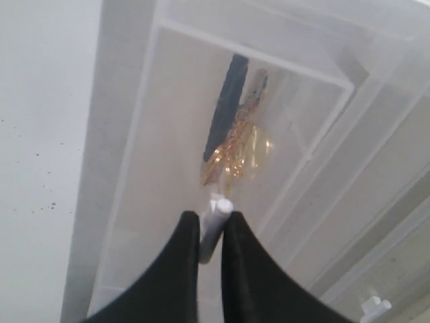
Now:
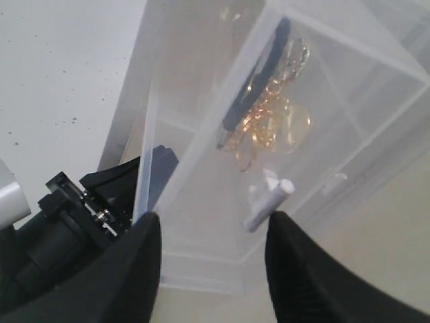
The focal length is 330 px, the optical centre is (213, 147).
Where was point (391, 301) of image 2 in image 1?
on the gripper
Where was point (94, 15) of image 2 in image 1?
[66, 95]
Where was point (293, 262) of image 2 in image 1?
on the gripper
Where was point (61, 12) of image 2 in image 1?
[29, 95]
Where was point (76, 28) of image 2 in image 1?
[47, 110]
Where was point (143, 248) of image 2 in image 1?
on the gripper
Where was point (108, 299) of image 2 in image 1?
on the gripper
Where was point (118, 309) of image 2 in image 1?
on the gripper
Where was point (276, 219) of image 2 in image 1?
on the gripper
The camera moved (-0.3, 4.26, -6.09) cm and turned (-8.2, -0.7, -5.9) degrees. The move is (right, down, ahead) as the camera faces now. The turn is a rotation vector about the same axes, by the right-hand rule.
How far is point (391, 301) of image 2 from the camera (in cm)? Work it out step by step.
Same point in image 1: it moves with the camera, so can't triangulate
Depth ≈ 6.5 cm
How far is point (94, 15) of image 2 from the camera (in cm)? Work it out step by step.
Same point in image 1: (66, 95)
Lens distortion: small
With the camera's turn undone = (66, 95) rotated by (8.2, 0.7, 5.9) degrees = (74, 30)
Disparity in x = 74 - 94 = -20 px
Pixels from centre = 74 - 213 = -139 px
Depth = (focal length · move right - pixels from centre · move ahead) / disparity = (330 · (-0.3) - (-139) · (-6.09)) / (-20) = (-99 - 846.51) / (-20) = -945.51 / (-20) = 47.3 cm
